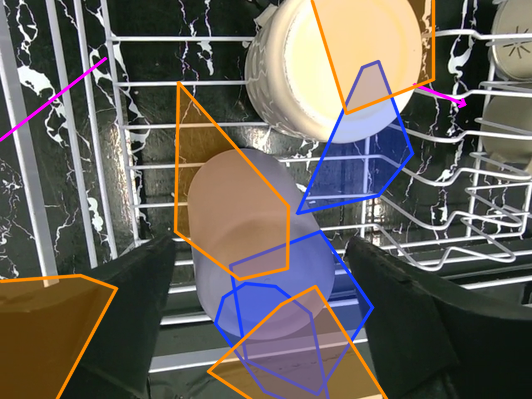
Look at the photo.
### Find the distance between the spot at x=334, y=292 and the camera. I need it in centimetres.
32.0

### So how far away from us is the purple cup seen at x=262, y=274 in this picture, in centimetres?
13.4

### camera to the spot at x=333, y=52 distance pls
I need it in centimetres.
15.7

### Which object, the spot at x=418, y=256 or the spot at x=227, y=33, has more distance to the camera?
spot at x=418, y=256

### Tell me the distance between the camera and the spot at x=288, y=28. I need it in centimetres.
15.1

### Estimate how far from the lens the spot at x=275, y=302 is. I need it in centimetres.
13.8

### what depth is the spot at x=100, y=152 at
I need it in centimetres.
25.0

